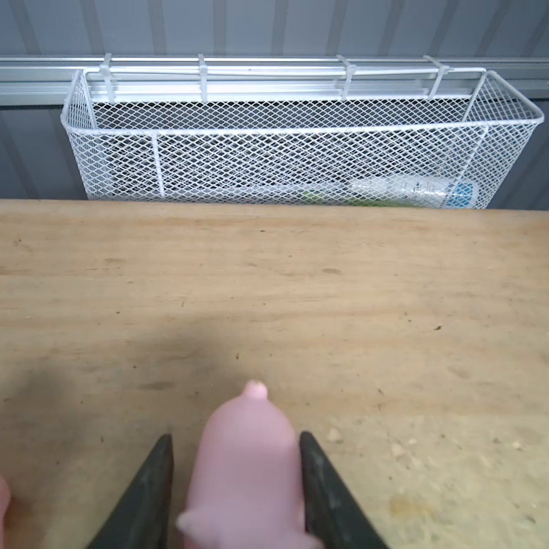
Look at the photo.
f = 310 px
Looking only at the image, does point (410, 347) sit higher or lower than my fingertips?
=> higher
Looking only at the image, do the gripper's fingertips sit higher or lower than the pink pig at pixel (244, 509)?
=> higher
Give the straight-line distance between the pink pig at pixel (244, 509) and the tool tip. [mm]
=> 23
